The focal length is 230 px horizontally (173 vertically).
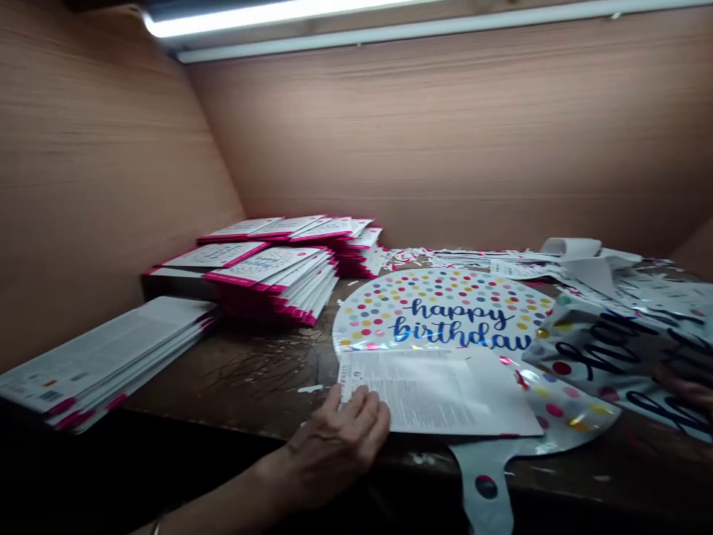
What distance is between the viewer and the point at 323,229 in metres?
0.551

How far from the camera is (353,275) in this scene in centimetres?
57.6

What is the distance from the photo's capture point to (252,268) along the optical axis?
42.4 cm

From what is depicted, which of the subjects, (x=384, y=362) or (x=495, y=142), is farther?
(x=495, y=142)

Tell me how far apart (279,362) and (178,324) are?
190 millimetres

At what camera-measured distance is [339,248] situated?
0.522 meters

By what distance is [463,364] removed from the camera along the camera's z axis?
1.078ft

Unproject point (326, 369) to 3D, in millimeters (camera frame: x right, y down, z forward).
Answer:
(-43, 197, 343)

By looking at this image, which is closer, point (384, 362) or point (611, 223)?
point (384, 362)

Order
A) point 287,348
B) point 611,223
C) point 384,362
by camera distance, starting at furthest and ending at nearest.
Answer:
point 611,223, point 287,348, point 384,362

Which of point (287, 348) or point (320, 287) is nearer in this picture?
point (287, 348)

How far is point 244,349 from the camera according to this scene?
39.4cm

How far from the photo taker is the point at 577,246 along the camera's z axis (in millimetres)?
522

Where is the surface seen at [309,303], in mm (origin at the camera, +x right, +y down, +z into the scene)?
(-87, 89, 437)

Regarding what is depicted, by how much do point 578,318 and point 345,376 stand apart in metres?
0.301

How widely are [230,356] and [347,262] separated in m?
0.311

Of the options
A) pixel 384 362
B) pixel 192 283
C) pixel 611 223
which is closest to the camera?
pixel 384 362

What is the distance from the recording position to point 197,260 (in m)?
0.482

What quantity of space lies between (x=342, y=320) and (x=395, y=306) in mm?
110

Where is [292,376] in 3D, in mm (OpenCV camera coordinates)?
(-91, 206, 341)

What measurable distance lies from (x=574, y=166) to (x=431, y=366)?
634 millimetres

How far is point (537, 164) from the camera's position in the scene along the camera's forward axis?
0.488 m

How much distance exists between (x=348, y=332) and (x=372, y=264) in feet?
0.846
